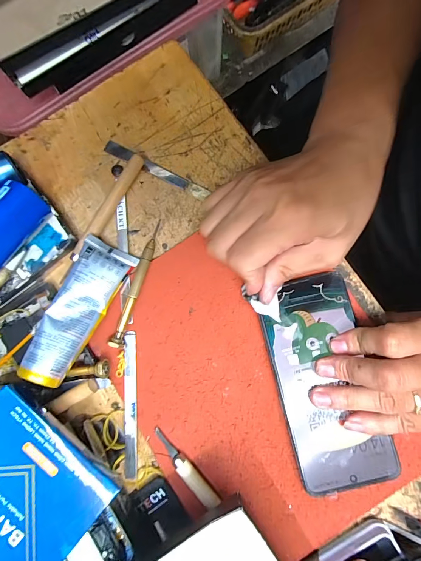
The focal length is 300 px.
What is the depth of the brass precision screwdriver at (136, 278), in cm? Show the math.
Edge pixels: (159, 220), (115, 348)
Physical size parallel to the image plane: about 11.2 cm
Size in pixels = sqrt((159 - 115)^2 + (348 - 220)^2) = 135 px
Depth = focal length * physical size / size in pixels = 300 * 11.2 / 135 = 24.9 cm
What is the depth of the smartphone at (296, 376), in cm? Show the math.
Edge pixels: (296, 280), (353, 488)
Physical size parallel to the image plane: about 16.9 cm
Size in pixels = sqrt((353 - 296)^2 + (488 - 280)^2) = 216 px
Depth = focal length * physical size / size in pixels = 300 * 16.9 / 216 = 23.5 cm
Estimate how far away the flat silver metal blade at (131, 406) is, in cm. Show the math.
Edge pixels: (130, 331), (130, 480)
Physical size parallel to the image plane: about 11.8 cm
Size in pixels = 480 - 331 = 149 px
Depth = focal length * physical size / size in pixels = 300 * 11.8 / 149 = 23.8 cm
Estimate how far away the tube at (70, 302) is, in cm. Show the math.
Edge pixels: (113, 247), (37, 384)
Physical size parallel to the image plane: about 12.3 cm
Size in pixels = sqrt((113 - 37)^2 + (384 - 247)^2) = 157 px
Depth = focal length * physical size / size in pixels = 300 * 12.3 / 157 = 23.5 cm
